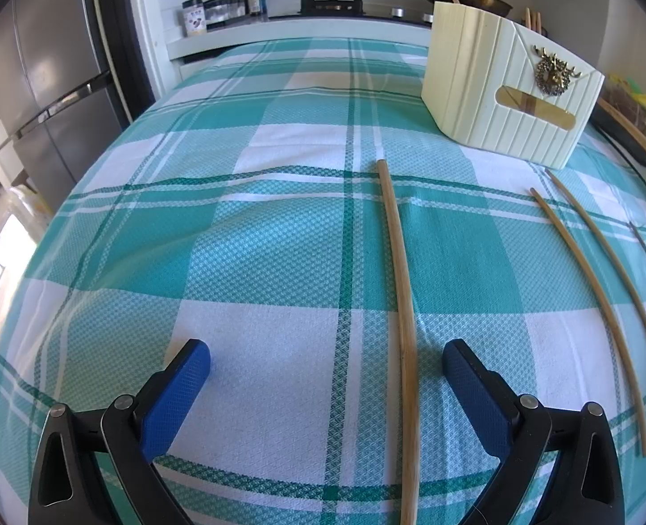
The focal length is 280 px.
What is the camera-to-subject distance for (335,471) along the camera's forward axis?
8.1 centimetres

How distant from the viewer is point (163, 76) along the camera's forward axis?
1.584ft

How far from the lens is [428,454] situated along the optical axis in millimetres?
83

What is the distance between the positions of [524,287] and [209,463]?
17.7cm

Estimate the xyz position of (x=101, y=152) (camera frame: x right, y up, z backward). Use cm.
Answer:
(-73.6, 36.5, -63.7)

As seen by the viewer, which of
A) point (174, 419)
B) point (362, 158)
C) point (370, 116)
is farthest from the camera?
point (370, 116)

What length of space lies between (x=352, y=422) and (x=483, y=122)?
0.23 metres

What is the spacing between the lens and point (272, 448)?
0.283ft

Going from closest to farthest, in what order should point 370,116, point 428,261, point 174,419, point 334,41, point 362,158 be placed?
point 174,419 < point 428,261 < point 362,158 < point 370,116 < point 334,41

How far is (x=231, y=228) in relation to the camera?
0.480ft

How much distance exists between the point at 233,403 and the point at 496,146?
268 mm

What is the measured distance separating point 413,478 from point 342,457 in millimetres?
29

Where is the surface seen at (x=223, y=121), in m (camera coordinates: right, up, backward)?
(-0.095, 0.135, -0.228)

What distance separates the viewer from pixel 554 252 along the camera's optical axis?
0.450 ft

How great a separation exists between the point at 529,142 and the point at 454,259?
0.17 meters

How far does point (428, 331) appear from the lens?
0.372 ft

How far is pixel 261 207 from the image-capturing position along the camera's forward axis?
0.16 metres

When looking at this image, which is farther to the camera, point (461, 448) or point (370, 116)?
point (370, 116)

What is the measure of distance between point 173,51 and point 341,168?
671 millimetres

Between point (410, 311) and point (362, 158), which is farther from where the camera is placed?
point (362, 158)

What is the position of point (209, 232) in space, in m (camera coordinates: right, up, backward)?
(-0.064, 0.017, -0.146)

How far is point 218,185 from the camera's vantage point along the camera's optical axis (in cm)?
17.1

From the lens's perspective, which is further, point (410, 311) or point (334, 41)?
point (334, 41)
